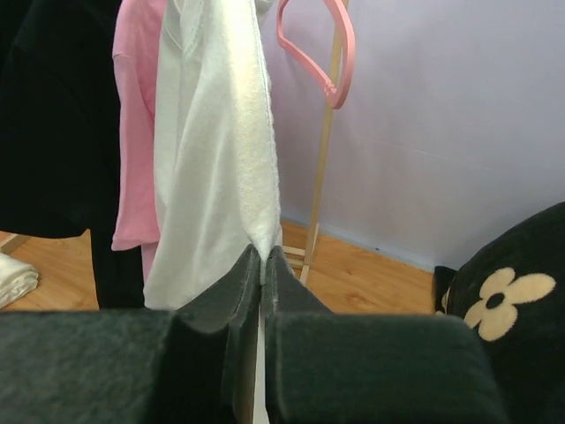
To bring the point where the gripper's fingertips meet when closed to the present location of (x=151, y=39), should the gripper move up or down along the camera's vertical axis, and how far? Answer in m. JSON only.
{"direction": "up", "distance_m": 0.166}

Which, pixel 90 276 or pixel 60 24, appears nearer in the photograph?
pixel 60 24

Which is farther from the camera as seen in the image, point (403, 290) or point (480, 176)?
point (403, 290)

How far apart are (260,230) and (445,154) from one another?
0.595 m

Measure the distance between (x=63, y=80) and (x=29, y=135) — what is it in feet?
0.232

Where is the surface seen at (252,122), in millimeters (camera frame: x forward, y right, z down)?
(141, -11, -36)

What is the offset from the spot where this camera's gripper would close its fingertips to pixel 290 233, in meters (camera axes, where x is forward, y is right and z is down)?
(0.648, 0.032, 0.036)

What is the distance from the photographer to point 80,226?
43.8cm

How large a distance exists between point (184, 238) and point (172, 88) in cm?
12.3

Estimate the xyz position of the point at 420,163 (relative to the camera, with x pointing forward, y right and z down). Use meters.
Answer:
(0.659, 0.271, -0.088)

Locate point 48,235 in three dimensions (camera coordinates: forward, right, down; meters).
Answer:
(0.441, -0.300, 0.033)

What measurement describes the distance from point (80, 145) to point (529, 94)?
642mm

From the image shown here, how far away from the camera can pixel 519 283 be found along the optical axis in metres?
0.378

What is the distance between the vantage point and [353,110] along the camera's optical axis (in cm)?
67.3

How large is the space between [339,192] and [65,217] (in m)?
0.534

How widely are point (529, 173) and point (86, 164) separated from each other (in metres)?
0.677

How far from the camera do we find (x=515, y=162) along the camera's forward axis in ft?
1.911

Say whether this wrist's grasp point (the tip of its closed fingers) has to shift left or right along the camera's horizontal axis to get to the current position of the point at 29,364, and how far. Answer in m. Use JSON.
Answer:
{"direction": "left", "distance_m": 0.016}

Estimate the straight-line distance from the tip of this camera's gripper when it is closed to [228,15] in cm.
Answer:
10.6

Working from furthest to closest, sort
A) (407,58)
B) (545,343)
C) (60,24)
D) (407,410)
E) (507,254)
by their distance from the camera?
(407,58) → (507,254) → (60,24) → (545,343) → (407,410)

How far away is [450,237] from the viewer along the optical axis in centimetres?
69.8

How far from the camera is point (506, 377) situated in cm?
30.9

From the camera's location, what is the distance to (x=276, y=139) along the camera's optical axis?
2.567ft

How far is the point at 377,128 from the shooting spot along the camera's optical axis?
0.667m

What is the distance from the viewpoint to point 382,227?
765 millimetres

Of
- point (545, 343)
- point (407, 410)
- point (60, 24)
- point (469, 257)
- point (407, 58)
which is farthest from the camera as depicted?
point (469, 257)

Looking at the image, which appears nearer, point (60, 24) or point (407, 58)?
point (60, 24)
